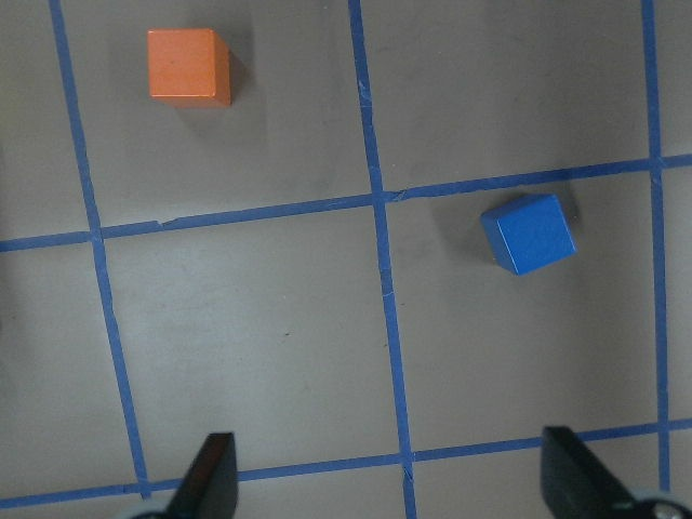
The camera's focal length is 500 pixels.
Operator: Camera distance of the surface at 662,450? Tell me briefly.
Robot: Maybe 46.3 cm.
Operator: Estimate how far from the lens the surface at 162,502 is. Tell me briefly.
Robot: About 47.0 cm.
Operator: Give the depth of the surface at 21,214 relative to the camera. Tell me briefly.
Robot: About 43.1 cm.
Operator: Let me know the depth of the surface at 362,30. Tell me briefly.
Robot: 41.1 cm from the camera.
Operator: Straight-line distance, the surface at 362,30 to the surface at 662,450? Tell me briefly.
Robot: It comes to 46.2 cm.
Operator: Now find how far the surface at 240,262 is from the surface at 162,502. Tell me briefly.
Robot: roughly 24.1 cm
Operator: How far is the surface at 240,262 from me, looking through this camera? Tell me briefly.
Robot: 43.8 cm.
